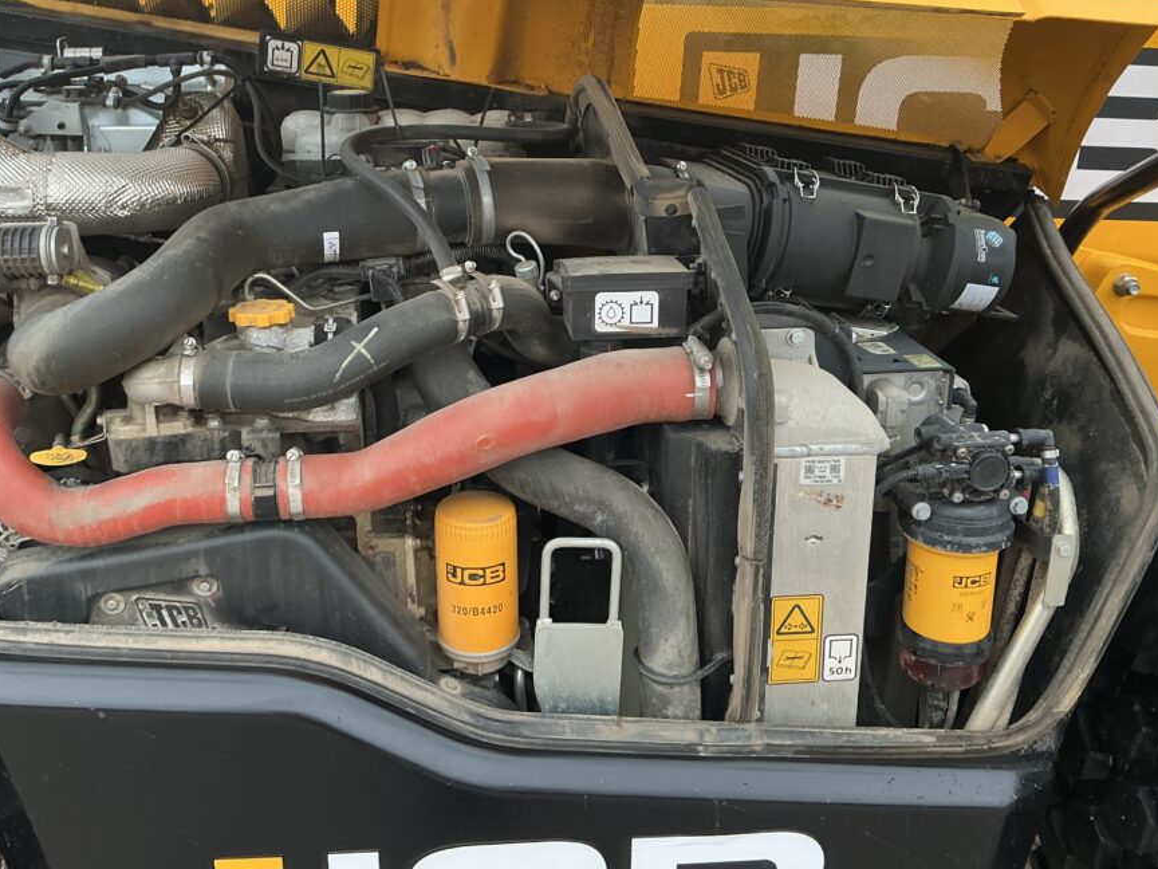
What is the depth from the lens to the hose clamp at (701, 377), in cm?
107.5
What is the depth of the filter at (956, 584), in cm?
110.0
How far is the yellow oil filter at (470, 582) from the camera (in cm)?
127.5
